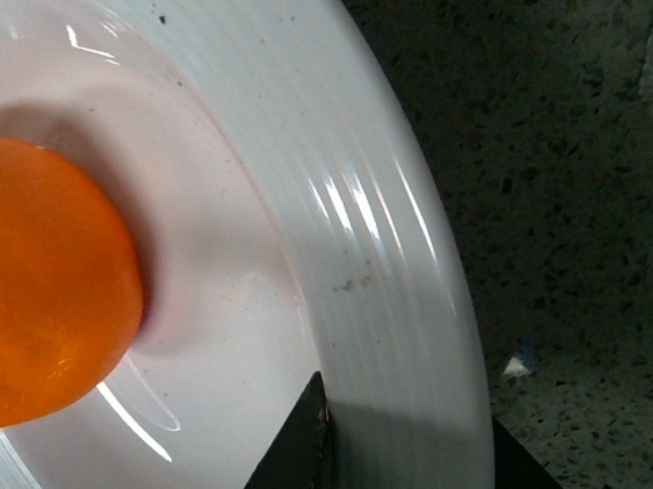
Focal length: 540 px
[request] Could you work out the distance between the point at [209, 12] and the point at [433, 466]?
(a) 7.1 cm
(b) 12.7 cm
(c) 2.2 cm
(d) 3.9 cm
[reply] a
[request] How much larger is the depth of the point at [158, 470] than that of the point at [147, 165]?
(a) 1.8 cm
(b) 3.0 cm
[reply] b
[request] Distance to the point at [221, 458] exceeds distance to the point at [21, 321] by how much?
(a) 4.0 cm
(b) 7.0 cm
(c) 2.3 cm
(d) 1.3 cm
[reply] a
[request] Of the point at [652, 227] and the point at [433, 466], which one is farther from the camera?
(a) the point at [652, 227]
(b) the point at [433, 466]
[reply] a
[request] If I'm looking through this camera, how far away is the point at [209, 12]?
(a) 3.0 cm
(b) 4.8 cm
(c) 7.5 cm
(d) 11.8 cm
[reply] c
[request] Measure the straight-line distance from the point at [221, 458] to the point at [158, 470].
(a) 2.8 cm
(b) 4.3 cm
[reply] a
